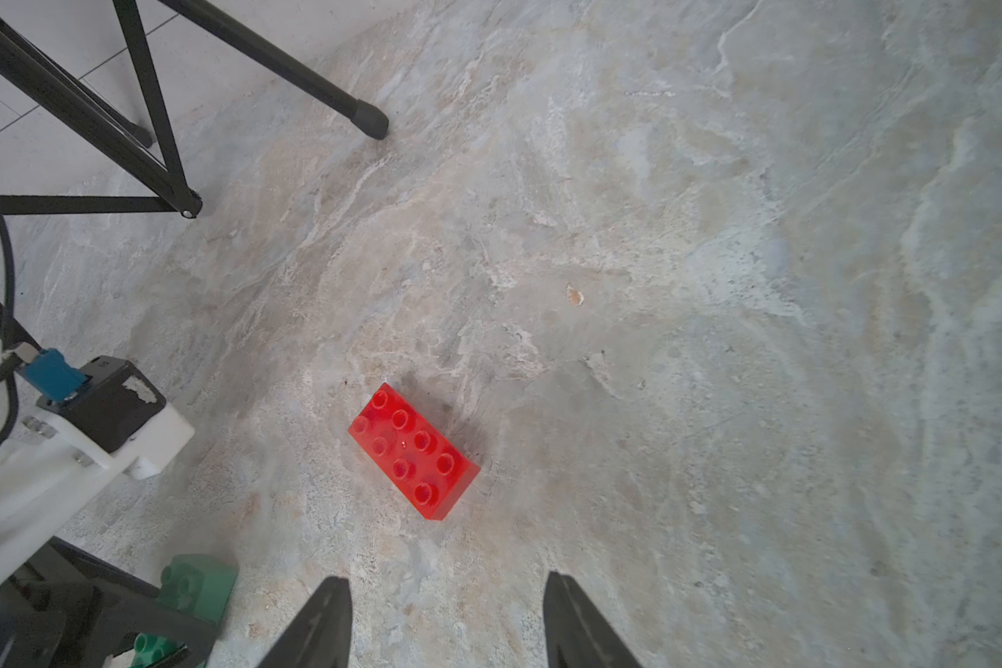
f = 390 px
In the real world, how wide is the glossy red brick?
My estimate is 31 mm.
Distance of the glossy red brick from the lens?
Its depth is about 190 mm.
what length is the glossy red brick
I'd guess 65 mm.
